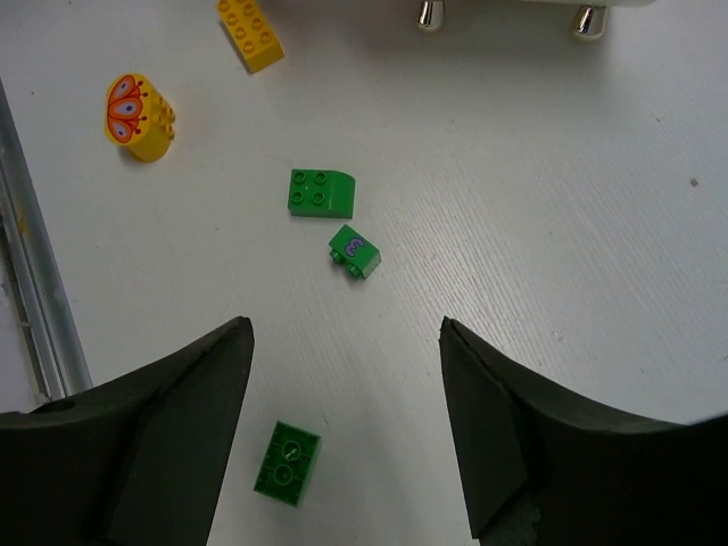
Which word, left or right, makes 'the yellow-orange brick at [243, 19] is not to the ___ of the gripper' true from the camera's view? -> right
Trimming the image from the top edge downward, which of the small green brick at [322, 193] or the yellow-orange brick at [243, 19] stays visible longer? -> the small green brick
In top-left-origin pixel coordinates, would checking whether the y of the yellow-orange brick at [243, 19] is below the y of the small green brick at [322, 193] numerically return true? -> yes
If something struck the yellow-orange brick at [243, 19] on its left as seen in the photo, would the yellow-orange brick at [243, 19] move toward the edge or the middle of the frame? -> the middle
